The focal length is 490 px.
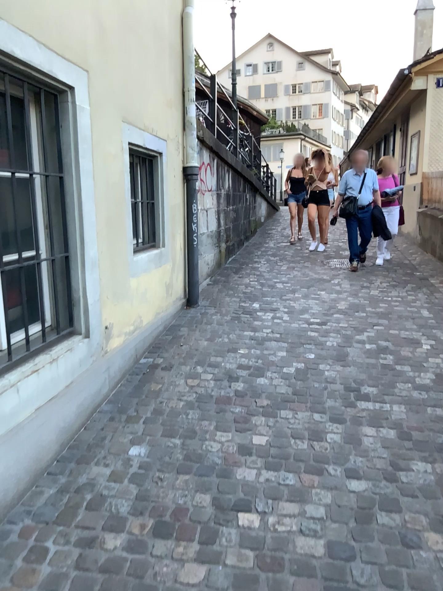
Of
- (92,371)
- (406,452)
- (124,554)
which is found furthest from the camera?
(92,371)

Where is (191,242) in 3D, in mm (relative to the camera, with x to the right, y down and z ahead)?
(-289, -463, 4887)

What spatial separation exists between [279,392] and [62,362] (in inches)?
51.9

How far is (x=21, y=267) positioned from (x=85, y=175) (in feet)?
2.06

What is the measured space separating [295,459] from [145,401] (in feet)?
3.27

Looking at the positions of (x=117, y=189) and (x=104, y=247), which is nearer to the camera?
(x=104, y=247)

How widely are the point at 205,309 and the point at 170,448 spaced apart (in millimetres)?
2444

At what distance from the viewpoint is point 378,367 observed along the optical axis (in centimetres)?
344

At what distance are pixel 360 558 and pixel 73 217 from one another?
6.89 feet

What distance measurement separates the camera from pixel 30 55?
85.1 inches

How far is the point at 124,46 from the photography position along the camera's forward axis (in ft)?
10.5

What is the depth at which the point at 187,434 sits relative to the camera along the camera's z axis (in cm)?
257

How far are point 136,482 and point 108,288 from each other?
49.9 inches

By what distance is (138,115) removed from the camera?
350 centimetres

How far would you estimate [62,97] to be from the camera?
2.55 metres

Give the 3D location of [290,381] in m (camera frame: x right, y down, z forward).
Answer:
(0.46, 0.60, 3.22)

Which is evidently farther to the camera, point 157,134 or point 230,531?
point 157,134

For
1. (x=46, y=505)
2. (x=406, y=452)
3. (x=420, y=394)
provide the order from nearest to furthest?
1. (x=46, y=505)
2. (x=406, y=452)
3. (x=420, y=394)

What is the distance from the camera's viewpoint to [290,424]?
2.66 m

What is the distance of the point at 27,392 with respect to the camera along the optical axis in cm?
218

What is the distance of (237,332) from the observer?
4152 mm

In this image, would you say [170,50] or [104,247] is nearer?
[104,247]

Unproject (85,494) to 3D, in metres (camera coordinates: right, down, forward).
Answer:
(-0.58, 0.87, 2.10)
